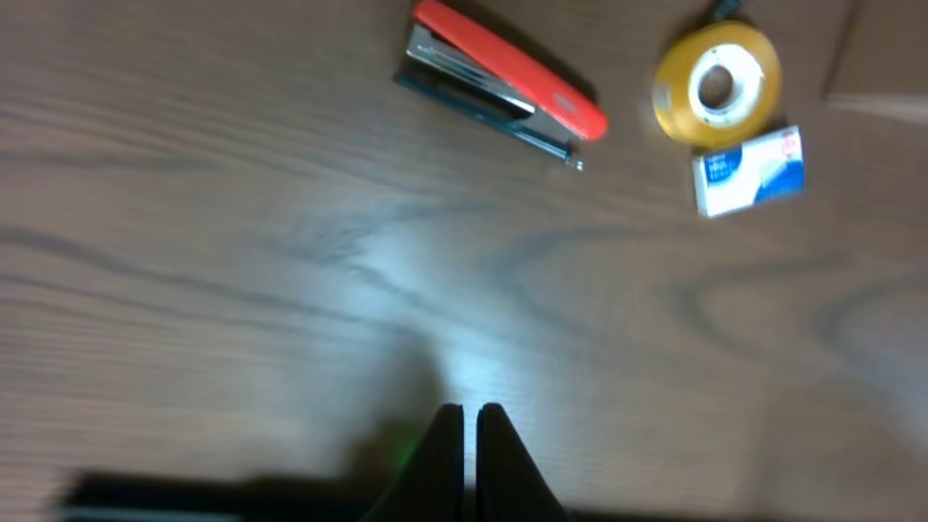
<question>What is the true length of the small blue-and-white box, not its size in pixels in cm? Digits only.</question>
<answer>5.4</answer>
<question>How wide does the small blue-and-white box measure in cm? Digits only.</question>
<answer>3.1</answer>
<question>Give me the depth of the tape roll. Give it in cm. Digits only.</question>
<answer>21.6</answer>
